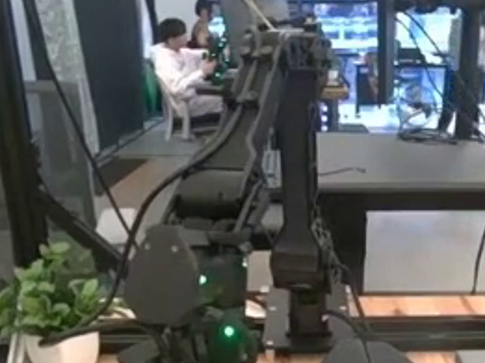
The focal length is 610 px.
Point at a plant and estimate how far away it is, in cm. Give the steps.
Location: (49, 300)
Edges: (3, 336), (82, 268)
Size in pixels = √((82 - 3)² + (336 - 268)²) = 104 px
True size ≈ 12.2 cm
Distance from the camera = focal length · true size / size in pixels = 610 · 12.2 / 104 = 71.6 cm
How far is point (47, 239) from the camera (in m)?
0.786
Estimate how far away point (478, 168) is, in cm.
129.4
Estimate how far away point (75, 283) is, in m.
0.763
